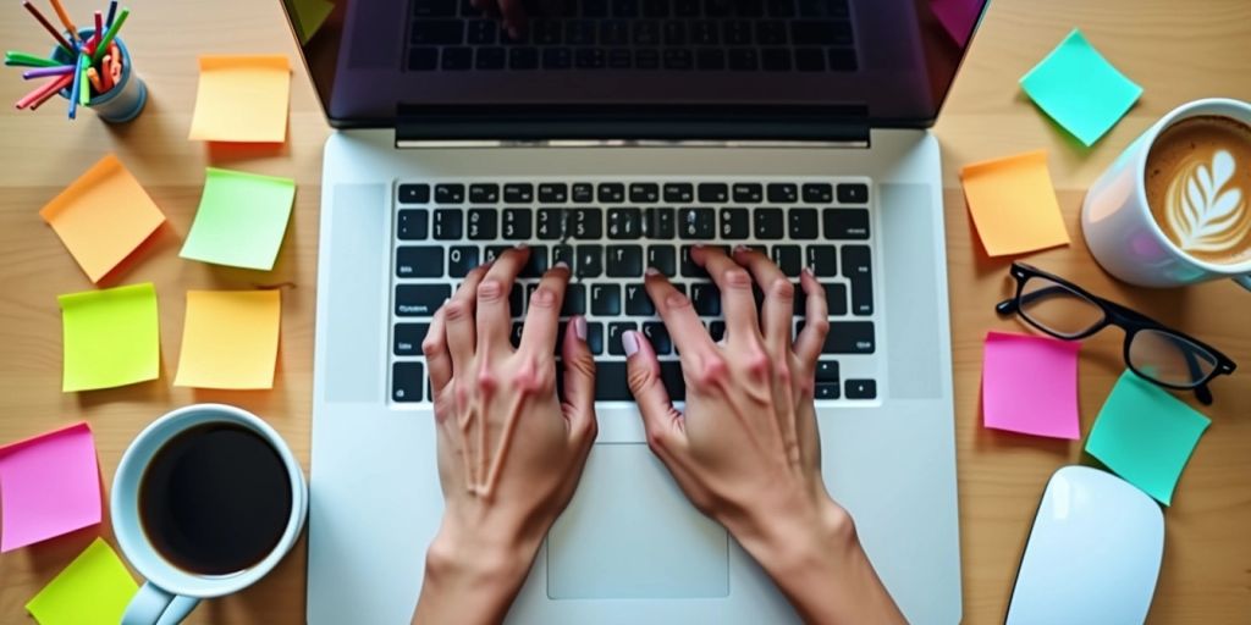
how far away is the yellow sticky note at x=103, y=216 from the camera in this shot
approximately 0.689 metres
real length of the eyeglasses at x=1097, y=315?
approximately 0.144 metres
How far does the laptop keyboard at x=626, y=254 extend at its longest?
approximately 0.274 metres
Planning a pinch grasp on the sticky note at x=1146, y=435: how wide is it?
approximately 0.079 metres
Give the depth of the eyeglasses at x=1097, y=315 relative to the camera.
approximately 0.686 metres
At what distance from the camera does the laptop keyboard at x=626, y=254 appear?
approximately 0.662 metres
